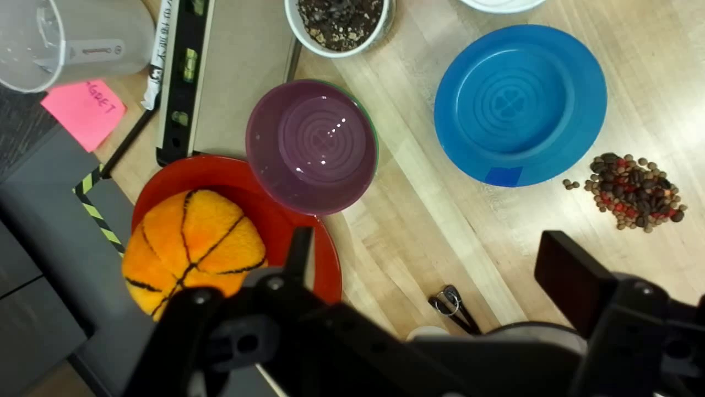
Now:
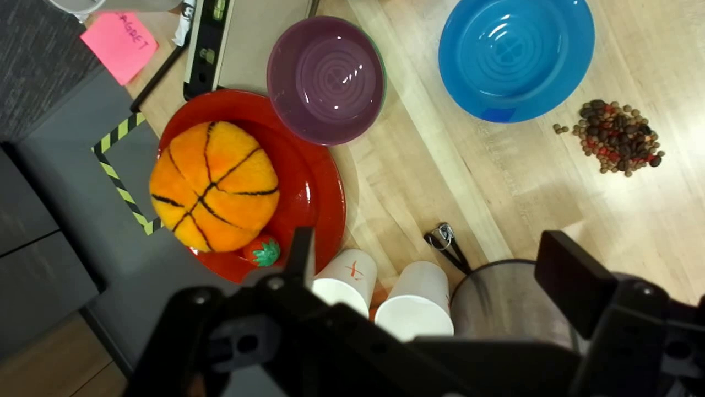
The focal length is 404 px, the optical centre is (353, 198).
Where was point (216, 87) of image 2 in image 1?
[191, 152]
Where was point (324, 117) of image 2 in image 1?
[312, 181]
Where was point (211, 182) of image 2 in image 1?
[191, 263]
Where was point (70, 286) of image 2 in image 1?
[55, 333]
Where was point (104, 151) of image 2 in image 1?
[86, 192]
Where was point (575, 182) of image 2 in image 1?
[591, 239]
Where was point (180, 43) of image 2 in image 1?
[150, 106]
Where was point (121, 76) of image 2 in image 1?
[88, 143]
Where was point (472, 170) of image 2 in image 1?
[477, 230]
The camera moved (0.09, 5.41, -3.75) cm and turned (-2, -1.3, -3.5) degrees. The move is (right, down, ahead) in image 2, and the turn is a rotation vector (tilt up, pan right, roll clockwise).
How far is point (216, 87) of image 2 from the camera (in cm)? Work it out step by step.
Match in image 1: (191, 152)
Lens distortion: small
With the camera's turn undone = (191, 152) rotated by (2, 1.3, 3.5) degrees = (204, 129)
Disparity in y = 129 - 87 = 42 px
Pixels from centre = 129 - 198 = -69 px
Depth = (focal length * move down - pixels from centre * move ahead) / disparity = (404 * 5.41 - (-69) * (-3.75)) / 42 = (2185.64 - 258.75) / 42 = 1926.89 / 42 = 45.9 cm
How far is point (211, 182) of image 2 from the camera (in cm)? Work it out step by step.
Match in image 1: (191, 263)
Lens distortion: small
With the camera's turn undone = (191, 263) rotated by (2, 1.3, 3.5) degrees = (199, 239)
Disparity in y = 239 - 182 = 57 px
Pixels from centre = 239 - 198 = 41 px
Depth = (focal length * move down - pixels from centre * move ahead) / disparity = (404 * 5.41 - 41 * (-3.75)) / 57 = (2185.64 - (-153.75)) / 57 = 2339.39 / 57 = 41.0 cm
